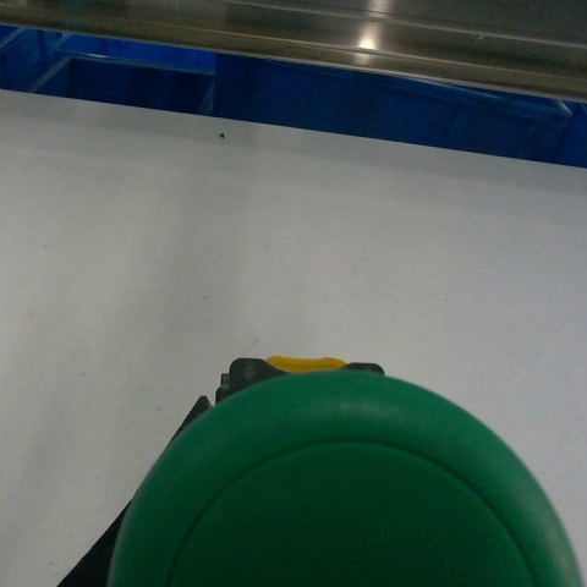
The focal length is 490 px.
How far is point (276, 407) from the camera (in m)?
0.067
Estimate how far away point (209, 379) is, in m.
0.282
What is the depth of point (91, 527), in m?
0.233
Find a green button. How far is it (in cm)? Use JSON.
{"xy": [343, 489], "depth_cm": 6.3}
